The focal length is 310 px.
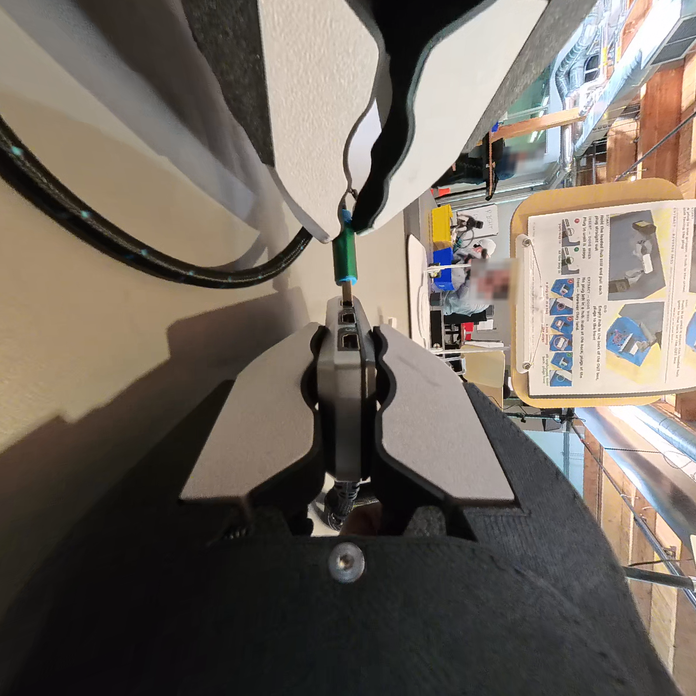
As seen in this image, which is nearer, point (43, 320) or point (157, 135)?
point (43, 320)

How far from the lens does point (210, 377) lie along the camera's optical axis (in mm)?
117

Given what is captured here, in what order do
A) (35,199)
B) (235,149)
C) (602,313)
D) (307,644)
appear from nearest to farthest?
(307,644)
(35,199)
(235,149)
(602,313)

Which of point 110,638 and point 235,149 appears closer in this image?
point 110,638

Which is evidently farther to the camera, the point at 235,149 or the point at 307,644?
the point at 235,149

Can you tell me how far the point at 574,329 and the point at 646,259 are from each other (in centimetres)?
13.7

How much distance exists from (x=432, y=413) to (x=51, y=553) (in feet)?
0.32

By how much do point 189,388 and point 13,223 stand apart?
0.196 ft

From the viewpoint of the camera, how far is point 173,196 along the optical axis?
0.341ft

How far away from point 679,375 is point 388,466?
652 mm

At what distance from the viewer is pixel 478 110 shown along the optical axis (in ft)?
0.30

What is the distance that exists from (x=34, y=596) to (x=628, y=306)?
2.116 ft

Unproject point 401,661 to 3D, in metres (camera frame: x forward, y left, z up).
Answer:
(0.040, -0.007, -0.041)

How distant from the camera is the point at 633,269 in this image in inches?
18.09

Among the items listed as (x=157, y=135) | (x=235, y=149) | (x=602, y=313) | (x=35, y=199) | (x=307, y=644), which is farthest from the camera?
(x=602, y=313)

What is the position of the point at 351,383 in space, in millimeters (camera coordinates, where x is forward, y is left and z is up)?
(89, -1, -10)

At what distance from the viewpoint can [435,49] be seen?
0.247ft

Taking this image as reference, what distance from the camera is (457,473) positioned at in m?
0.07

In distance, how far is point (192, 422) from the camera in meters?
0.08

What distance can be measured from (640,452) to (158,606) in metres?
5.29

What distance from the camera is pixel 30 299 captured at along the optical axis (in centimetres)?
7.1

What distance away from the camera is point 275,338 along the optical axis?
0.15 metres

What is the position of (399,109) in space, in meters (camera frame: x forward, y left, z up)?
(0.095, -0.015, 0.072)
